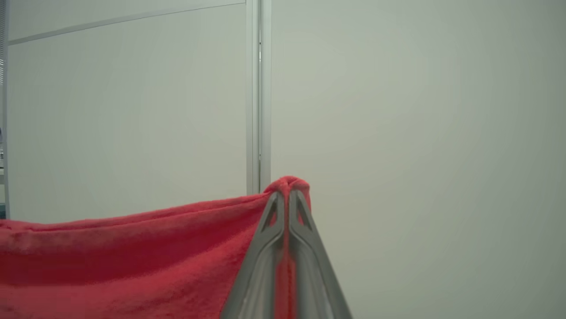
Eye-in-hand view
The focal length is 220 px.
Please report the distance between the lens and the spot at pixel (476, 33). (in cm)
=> 48.2 cm
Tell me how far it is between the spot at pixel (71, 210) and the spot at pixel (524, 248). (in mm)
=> 1341 mm
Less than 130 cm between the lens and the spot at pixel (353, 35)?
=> yes
